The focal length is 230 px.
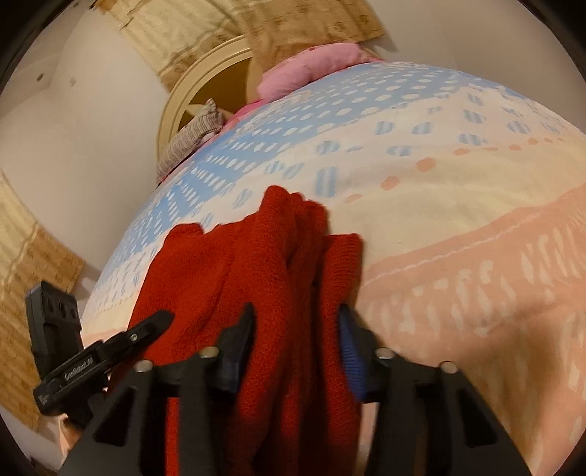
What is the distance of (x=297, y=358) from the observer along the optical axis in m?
0.09

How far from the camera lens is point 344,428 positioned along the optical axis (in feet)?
0.23

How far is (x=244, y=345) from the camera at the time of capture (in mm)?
83

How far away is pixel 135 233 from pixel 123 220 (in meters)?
1.39

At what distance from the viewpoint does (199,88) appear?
3.700ft

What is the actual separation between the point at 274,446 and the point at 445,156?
0.668 ft

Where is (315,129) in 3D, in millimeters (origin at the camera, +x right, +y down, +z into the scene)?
(30, -185, 304)

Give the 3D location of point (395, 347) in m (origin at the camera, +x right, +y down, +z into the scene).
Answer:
(0.044, 0.042, 0.086)

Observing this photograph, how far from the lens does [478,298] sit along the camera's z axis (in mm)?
75

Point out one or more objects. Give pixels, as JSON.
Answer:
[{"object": "floral curtain", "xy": [33, 264]}]

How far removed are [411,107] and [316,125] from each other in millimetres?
155

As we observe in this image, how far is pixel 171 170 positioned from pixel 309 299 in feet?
5.03

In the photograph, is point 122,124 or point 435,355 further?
point 122,124

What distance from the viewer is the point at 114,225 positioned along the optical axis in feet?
5.12

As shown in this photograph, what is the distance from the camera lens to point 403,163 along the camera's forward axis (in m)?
0.15

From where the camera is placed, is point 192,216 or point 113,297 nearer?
point 192,216

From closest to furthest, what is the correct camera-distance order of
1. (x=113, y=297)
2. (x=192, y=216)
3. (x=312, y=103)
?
(x=192, y=216)
(x=113, y=297)
(x=312, y=103)

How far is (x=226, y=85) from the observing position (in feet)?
3.70
